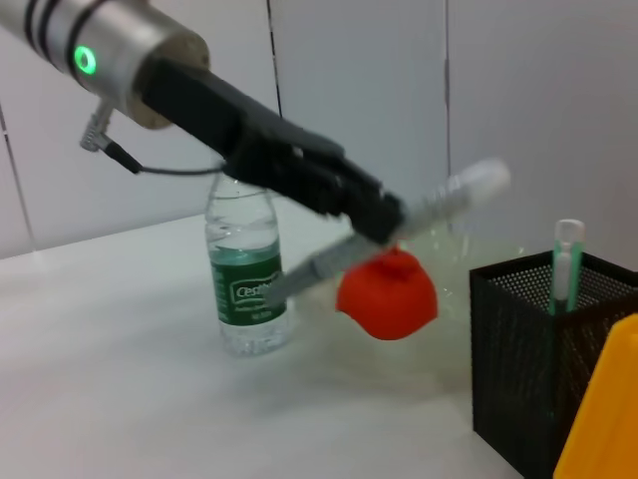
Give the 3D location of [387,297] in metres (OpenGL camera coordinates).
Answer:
(0.050, -0.046, -0.493)

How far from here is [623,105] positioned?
48.3 centimetres

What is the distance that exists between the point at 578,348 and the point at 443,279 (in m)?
0.275

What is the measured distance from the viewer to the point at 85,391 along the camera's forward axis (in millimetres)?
481

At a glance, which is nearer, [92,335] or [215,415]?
[215,415]

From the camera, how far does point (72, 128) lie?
0.860 metres

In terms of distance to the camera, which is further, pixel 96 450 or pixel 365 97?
pixel 365 97

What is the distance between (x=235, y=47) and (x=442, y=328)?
24.20 inches

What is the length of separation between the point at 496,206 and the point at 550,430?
13.60 inches

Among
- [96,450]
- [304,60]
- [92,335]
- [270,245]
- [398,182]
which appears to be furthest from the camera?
[304,60]

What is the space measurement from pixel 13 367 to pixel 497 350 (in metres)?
0.417

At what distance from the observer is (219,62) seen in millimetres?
936

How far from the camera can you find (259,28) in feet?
3.125

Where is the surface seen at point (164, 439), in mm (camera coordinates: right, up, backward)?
(-108, -133, -409)

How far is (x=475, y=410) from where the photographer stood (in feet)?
1.250

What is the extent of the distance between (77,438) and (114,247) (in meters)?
0.455

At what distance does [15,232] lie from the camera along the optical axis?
0.858 meters

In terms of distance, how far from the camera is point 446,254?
1.918 feet

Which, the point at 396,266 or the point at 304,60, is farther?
the point at 304,60

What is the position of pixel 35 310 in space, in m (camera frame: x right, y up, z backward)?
(-0.308, -0.074, -0.646)

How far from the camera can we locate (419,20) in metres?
0.663

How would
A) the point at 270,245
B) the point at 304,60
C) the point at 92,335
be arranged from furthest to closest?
the point at 304,60, the point at 92,335, the point at 270,245

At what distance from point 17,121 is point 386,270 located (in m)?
0.596
